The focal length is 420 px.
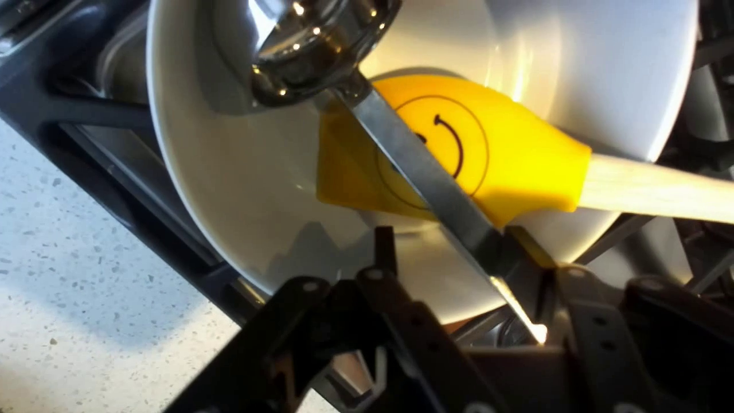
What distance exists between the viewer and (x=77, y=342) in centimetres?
26.2

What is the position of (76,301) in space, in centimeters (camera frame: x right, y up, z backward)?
(-17.5, -5.6, -25.2)

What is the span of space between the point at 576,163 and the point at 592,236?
1.28 inches

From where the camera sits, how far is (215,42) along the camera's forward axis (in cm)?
14.2

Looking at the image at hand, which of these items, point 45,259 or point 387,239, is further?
point 45,259

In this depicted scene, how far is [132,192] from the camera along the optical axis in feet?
0.688

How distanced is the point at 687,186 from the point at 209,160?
0.174 metres

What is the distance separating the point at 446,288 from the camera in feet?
0.589

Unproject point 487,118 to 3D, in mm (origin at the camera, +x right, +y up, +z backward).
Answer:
(47, 36, -168)

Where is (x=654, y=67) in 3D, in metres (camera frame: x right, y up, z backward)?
(0.105, 0.052, -0.155)

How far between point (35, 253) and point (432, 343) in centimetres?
24.8

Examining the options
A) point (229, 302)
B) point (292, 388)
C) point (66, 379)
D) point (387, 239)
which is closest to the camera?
point (292, 388)

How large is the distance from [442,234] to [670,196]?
0.091 meters

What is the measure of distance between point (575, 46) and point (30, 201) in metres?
0.280

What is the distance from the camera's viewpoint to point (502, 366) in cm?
9.1

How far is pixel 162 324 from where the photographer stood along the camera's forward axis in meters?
0.271

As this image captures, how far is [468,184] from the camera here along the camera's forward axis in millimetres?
170

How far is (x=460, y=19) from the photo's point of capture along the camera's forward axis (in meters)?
0.190

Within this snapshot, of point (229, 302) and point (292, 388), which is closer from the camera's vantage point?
point (292, 388)

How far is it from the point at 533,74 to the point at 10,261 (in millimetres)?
293

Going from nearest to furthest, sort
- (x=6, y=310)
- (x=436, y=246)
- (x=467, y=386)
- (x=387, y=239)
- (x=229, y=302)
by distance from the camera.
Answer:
(x=467, y=386)
(x=387, y=239)
(x=436, y=246)
(x=229, y=302)
(x=6, y=310)

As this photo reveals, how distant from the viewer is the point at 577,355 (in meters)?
0.085

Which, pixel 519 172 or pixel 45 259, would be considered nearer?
pixel 519 172
